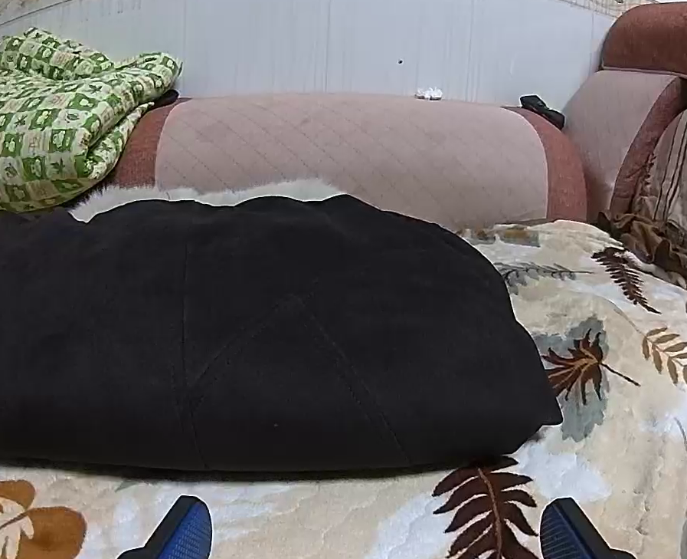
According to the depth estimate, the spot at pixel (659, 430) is 0.249 metres from the camera.
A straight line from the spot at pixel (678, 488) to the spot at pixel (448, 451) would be 0.144 metres long.
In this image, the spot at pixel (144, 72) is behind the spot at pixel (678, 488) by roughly 0.542 metres.
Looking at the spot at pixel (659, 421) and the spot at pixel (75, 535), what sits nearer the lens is the spot at pixel (75, 535).
